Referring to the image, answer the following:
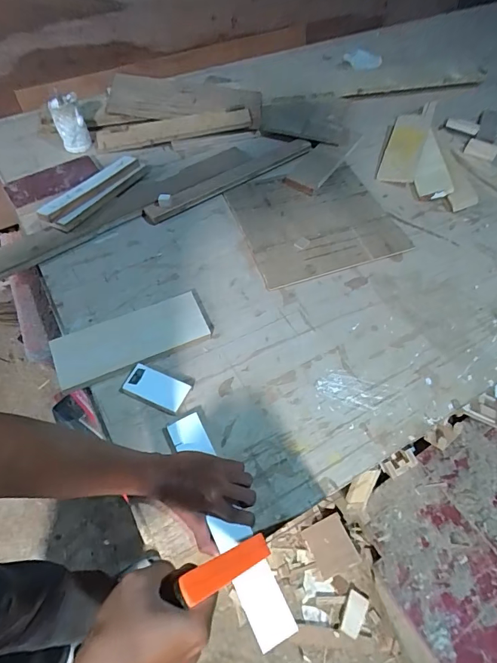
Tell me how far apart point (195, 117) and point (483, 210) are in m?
0.677

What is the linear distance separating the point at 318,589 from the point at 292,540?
133 mm

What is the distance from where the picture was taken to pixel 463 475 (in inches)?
44.57

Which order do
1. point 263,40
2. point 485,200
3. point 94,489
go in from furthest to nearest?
point 263,40
point 485,200
point 94,489

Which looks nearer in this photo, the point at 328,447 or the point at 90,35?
the point at 328,447

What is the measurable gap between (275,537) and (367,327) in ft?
2.418

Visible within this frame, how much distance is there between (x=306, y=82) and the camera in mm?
1168

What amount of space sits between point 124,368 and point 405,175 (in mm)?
740

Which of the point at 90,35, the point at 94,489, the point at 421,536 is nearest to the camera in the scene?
the point at 94,489

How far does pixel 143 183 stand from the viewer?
86.4 centimetres

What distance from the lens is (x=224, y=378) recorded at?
25.47 inches

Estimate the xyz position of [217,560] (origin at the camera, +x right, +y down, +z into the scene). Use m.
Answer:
(-0.026, 0.190, 0.330)

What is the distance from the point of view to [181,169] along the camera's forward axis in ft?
2.916

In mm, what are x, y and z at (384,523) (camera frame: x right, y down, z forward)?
(365, 513, 1062)

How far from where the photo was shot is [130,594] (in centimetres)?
29.5

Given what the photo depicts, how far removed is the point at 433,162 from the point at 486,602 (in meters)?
1.056

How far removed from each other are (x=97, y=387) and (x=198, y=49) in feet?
4.640

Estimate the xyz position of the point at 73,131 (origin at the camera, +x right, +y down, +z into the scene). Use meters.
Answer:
(-0.379, -0.433, 0.859)

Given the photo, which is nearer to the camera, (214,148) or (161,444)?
(161,444)

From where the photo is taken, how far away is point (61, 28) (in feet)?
3.734

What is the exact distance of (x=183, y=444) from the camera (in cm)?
56.5

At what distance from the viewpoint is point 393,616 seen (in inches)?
38.21
